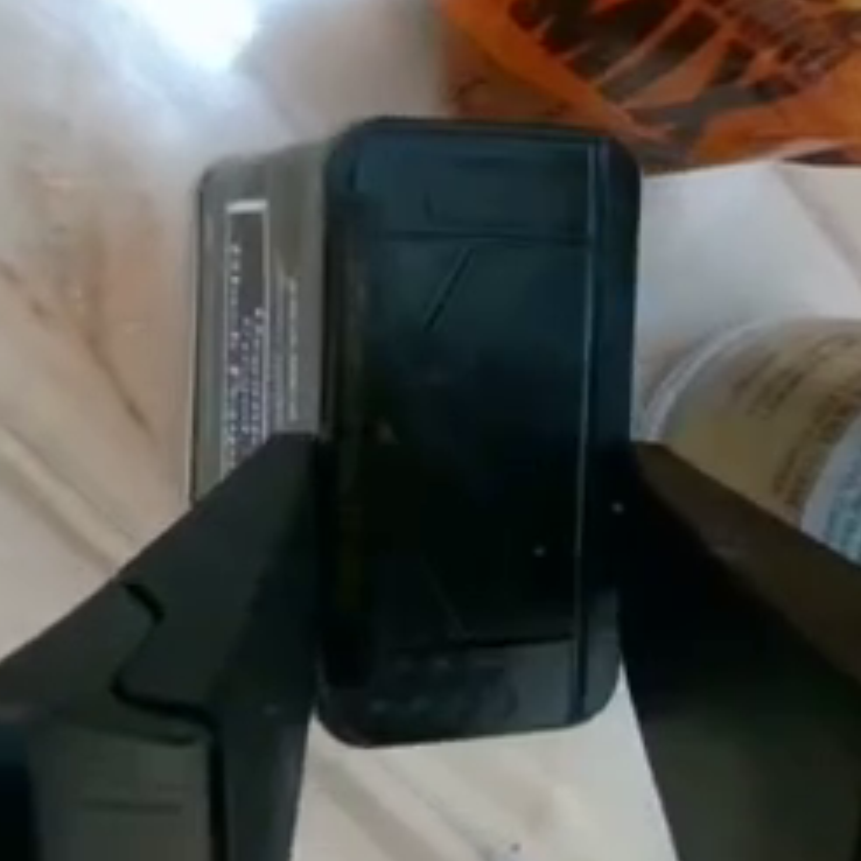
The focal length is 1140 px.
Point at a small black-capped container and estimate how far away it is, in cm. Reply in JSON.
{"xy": [414, 285], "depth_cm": 10.2}
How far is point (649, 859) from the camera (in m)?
0.207
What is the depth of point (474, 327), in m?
0.103
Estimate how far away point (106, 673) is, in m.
0.062
